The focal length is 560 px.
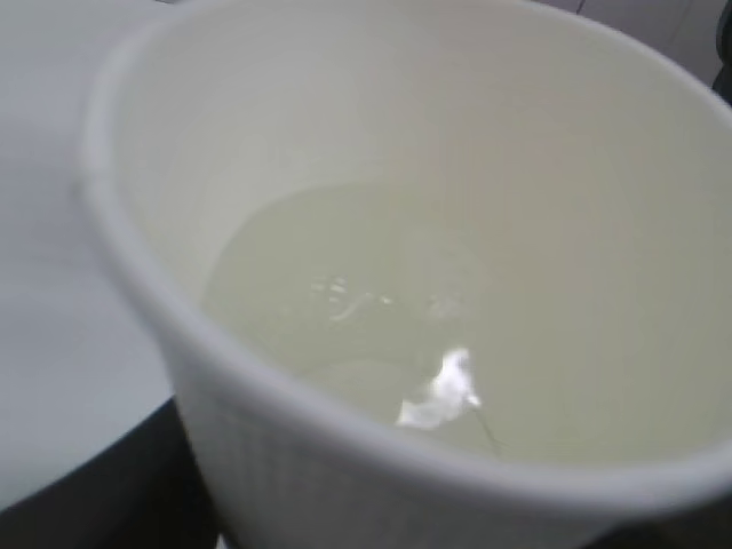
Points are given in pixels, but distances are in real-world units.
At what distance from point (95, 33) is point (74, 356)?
0.33m

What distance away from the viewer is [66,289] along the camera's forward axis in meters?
0.27

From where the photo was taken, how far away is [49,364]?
9.27 inches

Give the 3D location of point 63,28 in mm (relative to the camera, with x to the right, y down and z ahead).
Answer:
(-244, -184, 458)

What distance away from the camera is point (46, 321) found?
250 millimetres

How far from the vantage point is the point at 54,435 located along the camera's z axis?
8.45 inches

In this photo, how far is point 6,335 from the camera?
0.24 meters

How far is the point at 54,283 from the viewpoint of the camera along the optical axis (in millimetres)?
267

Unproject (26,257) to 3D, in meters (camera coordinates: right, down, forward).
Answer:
(-0.164, 0.001, 0.275)

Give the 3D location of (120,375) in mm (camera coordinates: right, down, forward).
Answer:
(-103, 50, 238)

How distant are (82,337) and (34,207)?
0.10 m

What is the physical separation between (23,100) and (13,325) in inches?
7.78

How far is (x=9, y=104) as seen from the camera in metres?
0.37

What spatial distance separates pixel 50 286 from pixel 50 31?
0.939 feet

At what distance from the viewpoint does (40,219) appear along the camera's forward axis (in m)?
0.30

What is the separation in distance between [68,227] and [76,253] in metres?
0.02

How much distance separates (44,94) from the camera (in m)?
0.38
